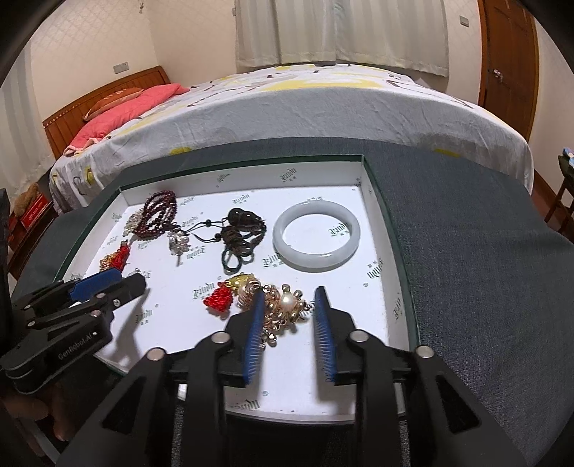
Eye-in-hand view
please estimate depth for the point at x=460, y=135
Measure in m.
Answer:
0.285 metres.
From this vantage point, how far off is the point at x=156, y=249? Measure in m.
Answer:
Around 0.192 metres.
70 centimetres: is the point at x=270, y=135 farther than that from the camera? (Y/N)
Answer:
N
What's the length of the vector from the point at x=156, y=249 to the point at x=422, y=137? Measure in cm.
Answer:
The distance is about 44.1 centimetres.
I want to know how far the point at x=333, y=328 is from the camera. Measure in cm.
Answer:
That's 8.3 centimetres.
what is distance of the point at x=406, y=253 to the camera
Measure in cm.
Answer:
Approximately 16.1 centimetres.
